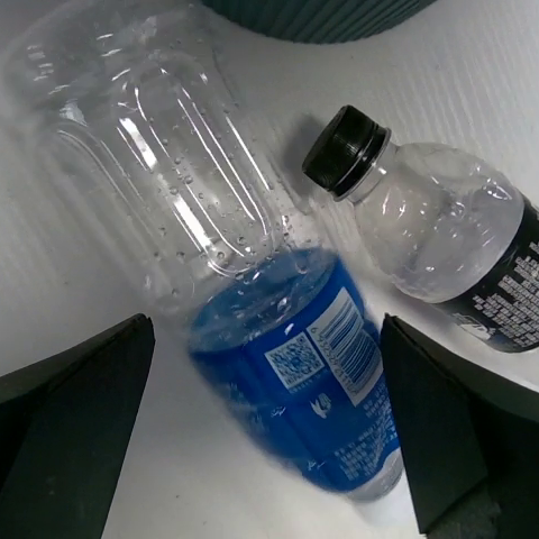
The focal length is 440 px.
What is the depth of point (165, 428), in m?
0.190
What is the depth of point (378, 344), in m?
0.145
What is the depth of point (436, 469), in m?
0.095
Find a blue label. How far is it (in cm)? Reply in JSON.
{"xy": [304, 387], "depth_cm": 13.6}
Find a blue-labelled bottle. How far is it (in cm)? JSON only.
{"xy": [112, 94], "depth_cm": 16.5}
